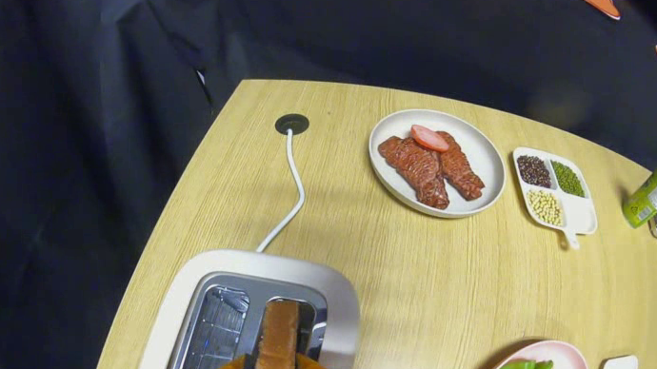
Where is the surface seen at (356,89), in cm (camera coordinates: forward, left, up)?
(60.0, -6.1, 21.8)

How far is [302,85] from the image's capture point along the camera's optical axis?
2.038ft

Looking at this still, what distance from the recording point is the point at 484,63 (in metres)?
0.555

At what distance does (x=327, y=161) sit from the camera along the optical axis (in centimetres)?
47.5

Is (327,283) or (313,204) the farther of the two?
(313,204)

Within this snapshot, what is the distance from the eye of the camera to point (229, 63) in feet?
2.659

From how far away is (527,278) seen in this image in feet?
1.116

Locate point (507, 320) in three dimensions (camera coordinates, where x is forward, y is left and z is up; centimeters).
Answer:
(30.7, -23.2, -17.5)

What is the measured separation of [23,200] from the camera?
0.411m

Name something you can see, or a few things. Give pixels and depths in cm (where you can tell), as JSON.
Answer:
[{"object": "counter", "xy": [437, 289], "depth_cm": 33.9}, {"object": "bottle", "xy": [652, 195]}, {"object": "white cord", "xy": [301, 194]}, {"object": "pink plate", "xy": [568, 366]}, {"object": "toaster", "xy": [247, 307], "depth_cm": 18.0}, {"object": "meat plate", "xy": [437, 163], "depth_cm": 42.3}]

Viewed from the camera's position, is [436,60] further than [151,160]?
No

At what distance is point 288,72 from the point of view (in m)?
0.799

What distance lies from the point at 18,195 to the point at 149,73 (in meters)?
0.482

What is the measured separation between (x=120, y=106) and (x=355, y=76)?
0.595 metres

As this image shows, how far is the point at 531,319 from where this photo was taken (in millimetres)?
303

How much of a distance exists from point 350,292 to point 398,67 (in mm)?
634

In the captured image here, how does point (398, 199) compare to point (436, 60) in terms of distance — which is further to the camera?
point (436, 60)

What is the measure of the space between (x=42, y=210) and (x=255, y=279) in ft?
2.057
